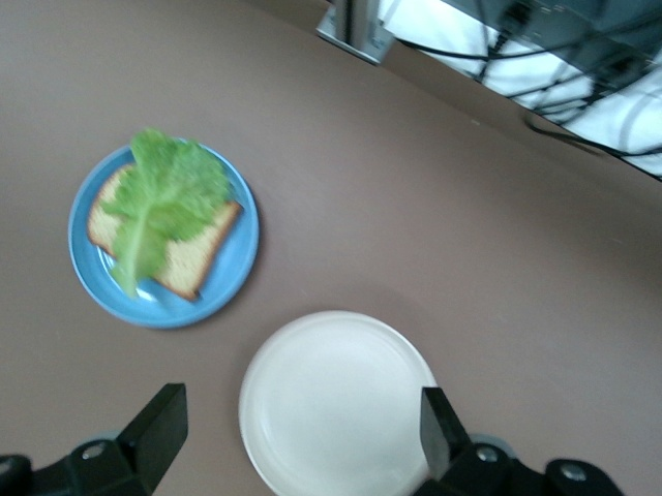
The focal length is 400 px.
Point (420, 85) — depth (centimeters)? Leave out the unit.
45.1
Depth reading at point (642, 434) (centimeters)? Leave out the unit.
41.3
Along the viewing direction, how far away is point (205, 269) (centimeters)? Leave out the unit.
41.4
Find the depth of point (485, 271). In centimeters, please. Leave out the unit.
43.1
depth from camera for point (62, 313)
In centimeters, please. Leave out the unit.
42.9
